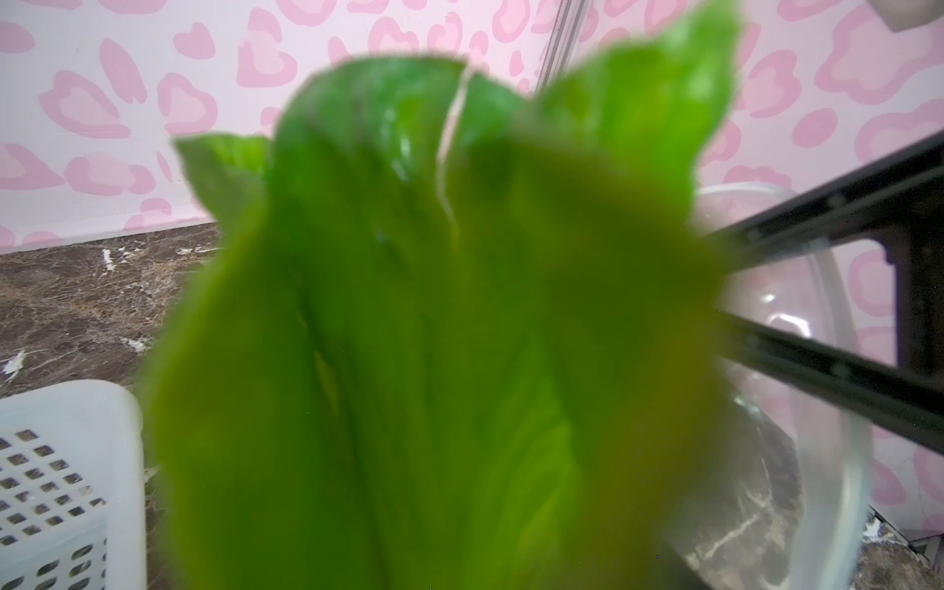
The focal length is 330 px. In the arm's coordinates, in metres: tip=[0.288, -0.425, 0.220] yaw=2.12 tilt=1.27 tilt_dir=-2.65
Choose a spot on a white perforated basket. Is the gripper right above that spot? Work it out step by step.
White perforated basket: pixel (70, 427)
Spot straight below the gripper: below the image
Gap right in the image: about -0.206 m
Gap up in the image: about 0.057 m
Image right, in the arm's axes = (cos(yaw), sin(yaw)) = (cos(2.12), sin(2.12)) = (-0.522, 0.853)
Image up, in the arm's axes = (-sin(yaw), cos(yaw)) = (-0.853, -0.522)
Move = gap right * image right + gap up * image up = -0.206 * (-0.522, 0.853) + 0.057 * (-0.853, -0.522) = (0.059, -0.205) m
New position = tip + move = (0.288, -0.425) + (0.059, -0.205) = (0.347, -0.630) m
Distance to move = sqrt(0.059^2 + (-0.205)^2) = 0.213 m
Lined up (within 0.02 m)? 0.213 >= 0.02, so no
